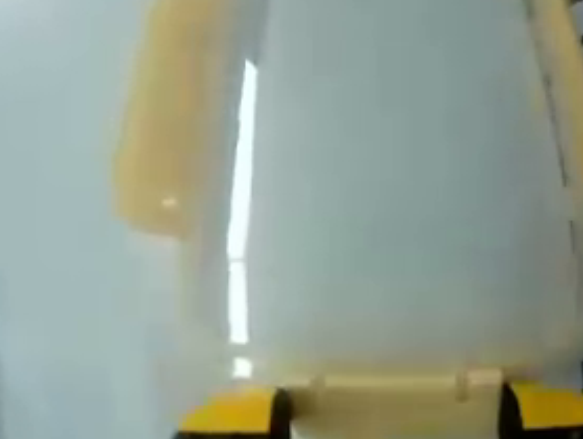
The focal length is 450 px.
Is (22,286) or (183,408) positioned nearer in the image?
(183,408)

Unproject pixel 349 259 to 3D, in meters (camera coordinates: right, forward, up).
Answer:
(0.018, 0.136, -0.012)

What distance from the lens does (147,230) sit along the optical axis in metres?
0.137

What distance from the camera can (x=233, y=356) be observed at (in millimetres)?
138

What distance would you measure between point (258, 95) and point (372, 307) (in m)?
0.084

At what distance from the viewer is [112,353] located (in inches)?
6.28

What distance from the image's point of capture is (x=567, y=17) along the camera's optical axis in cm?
12.6

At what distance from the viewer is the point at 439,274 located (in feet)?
0.418

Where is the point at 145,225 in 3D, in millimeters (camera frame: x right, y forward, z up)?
(-47, 135, -3)

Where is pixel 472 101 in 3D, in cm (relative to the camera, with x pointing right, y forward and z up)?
(6.0, 13.6, 4.0)

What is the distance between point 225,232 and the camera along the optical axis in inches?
5.82

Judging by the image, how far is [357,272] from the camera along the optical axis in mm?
134

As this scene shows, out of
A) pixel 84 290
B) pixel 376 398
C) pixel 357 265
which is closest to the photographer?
pixel 376 398

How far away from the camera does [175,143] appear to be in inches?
5.56

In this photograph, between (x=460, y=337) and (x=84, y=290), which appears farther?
(x=84, y=290)

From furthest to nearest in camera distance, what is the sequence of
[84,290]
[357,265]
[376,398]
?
[84,290]
[357,265]
[376,398]

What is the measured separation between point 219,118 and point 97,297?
87 millimetres

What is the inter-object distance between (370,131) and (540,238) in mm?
66

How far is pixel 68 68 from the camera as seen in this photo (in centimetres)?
20.3

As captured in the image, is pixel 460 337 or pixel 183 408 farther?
pixel 183 408

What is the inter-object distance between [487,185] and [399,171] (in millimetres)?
29

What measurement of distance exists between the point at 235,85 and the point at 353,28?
0.160 ft

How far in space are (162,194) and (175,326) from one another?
0.159 feet
